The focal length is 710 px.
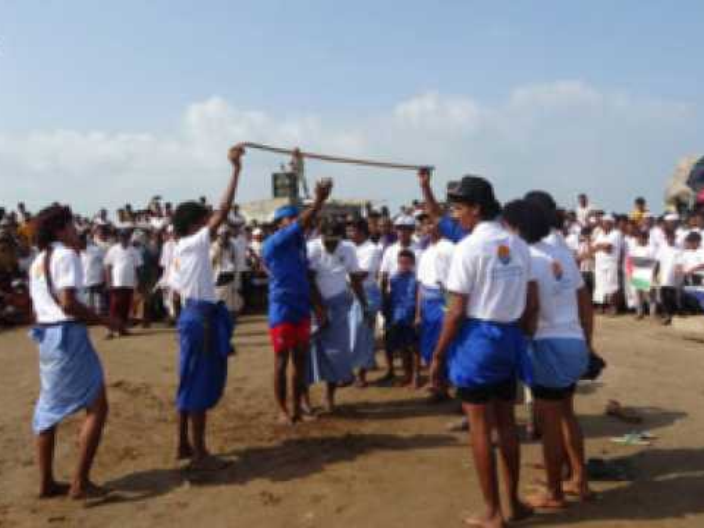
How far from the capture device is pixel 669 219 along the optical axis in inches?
560

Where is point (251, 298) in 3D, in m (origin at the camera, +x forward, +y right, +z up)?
(16.55, -2.36, -0.81)

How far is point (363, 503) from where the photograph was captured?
474 cm

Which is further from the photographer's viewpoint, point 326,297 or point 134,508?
point 326,297

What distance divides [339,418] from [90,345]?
9.09 feet

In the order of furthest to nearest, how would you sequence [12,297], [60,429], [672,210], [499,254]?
[672,210] → [12,297] → [60,429] → [499,254]

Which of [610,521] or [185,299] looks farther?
[185,299]

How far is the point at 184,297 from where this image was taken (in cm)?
544

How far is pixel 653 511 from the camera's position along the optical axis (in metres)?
4.52

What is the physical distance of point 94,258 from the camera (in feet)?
40.7

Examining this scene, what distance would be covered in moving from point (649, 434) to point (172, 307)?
9.84 m

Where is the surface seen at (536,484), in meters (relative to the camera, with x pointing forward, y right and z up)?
(5.01, 1.28, -1.54)

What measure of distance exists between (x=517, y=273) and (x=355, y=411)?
3502mm

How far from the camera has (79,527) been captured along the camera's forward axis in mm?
4421

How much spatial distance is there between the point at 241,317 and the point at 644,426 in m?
10.1

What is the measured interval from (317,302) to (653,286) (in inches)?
356

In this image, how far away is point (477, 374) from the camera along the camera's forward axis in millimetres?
4117

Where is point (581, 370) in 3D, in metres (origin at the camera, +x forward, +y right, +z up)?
(4.48, 1.43, -0.66)

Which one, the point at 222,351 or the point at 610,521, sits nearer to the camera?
the point at 610,521

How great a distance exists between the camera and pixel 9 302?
14.4 meters

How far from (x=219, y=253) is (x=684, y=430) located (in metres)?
7.09

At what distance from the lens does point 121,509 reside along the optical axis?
15.4 ft

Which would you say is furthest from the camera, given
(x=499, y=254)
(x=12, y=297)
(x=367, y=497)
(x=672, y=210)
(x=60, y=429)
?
(x=672, y=210)
